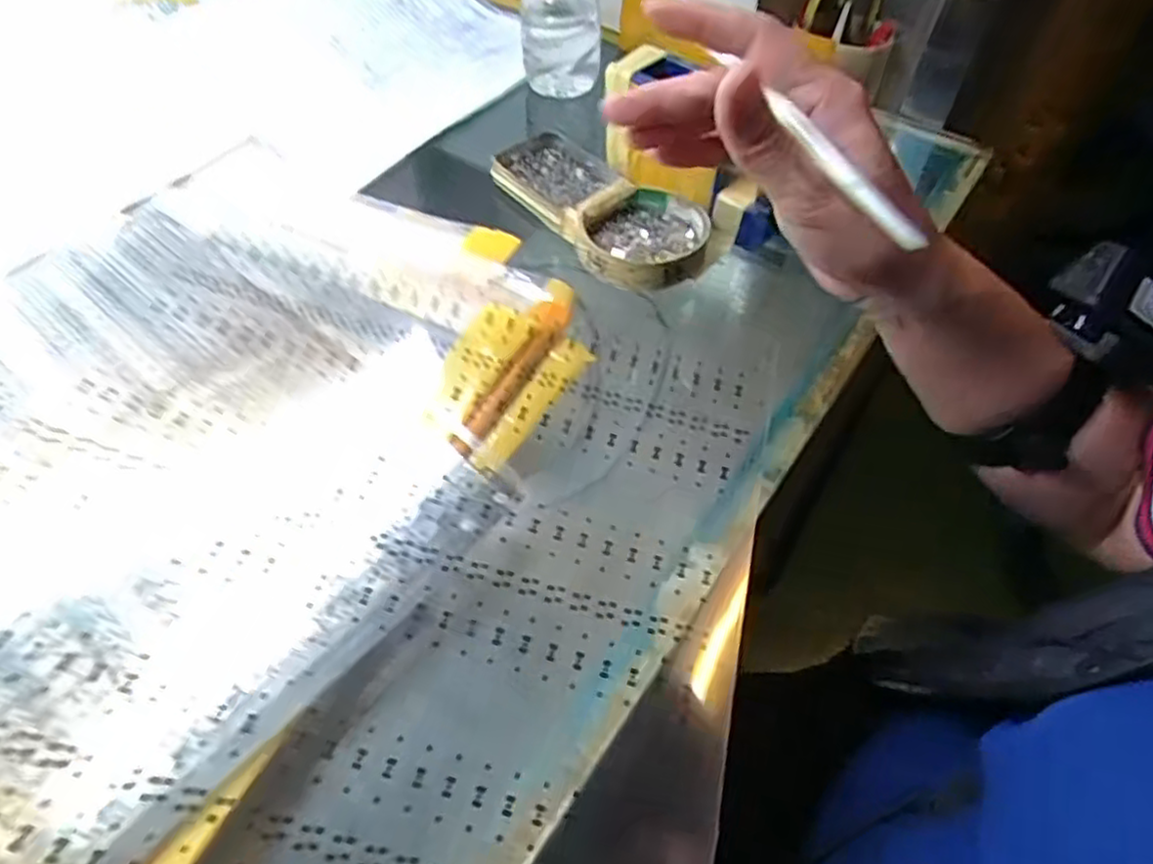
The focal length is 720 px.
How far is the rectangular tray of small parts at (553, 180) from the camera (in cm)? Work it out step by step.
Edge pixels: (509, 147), (599, 217)
Actual span ≈ 8.3 cm
Span in pixels = √((599 - 509)² + (217 - 147)²) = 114 px
Depth = focal length · actual span / span in pixels = 720 · 8.3 / 114 = 52.4 cm
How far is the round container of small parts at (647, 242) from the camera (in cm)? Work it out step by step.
Edge pixels: (572, 233), (710, 233)
Actual span ≈ 9.2 cm
Span in pixels = 710 - 572 = 138 px
Depth = focal length · actual span / span in pixels = 720 · 9.2 / 138 = 48.0 cm
